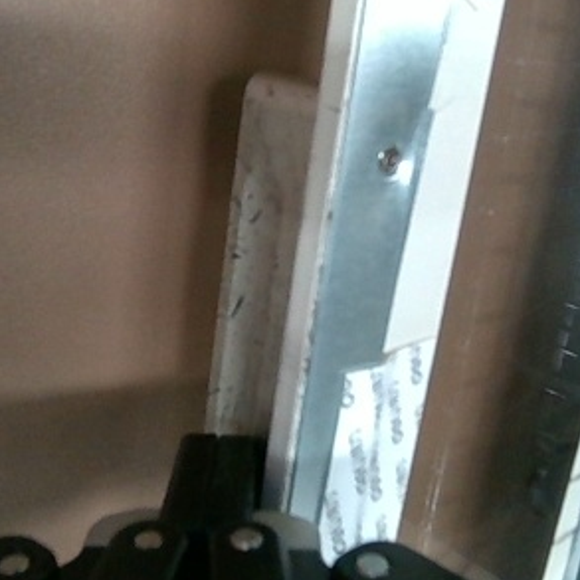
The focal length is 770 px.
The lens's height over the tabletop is fourteen centimetres.
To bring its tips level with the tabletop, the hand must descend three centimetres.
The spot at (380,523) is five centimetres above the tabletop.
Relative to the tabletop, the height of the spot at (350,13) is five centimetres.
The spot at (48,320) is zero centimetres above the tabletop.
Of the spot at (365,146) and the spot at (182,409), the spot at (182,409) is lower.
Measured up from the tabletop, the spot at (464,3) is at five centimetres.
